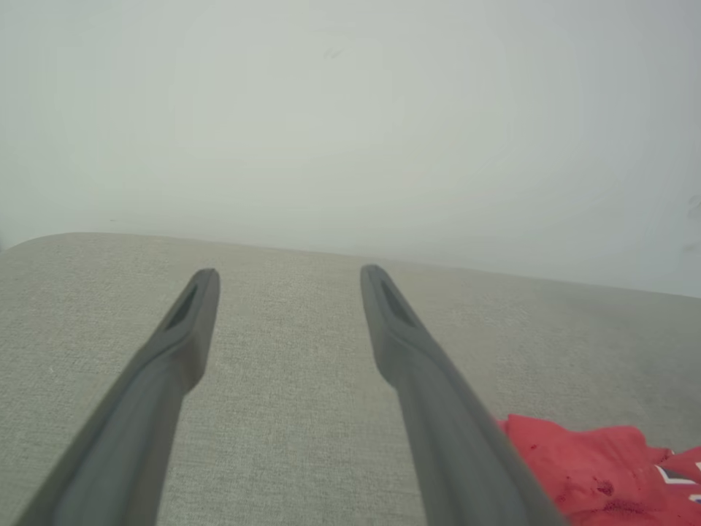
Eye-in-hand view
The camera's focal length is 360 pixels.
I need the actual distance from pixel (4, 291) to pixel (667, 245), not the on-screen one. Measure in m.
1.071 metres.

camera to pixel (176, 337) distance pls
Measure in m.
0.072 metres.

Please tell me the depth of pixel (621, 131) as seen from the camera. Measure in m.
0.641 metres.

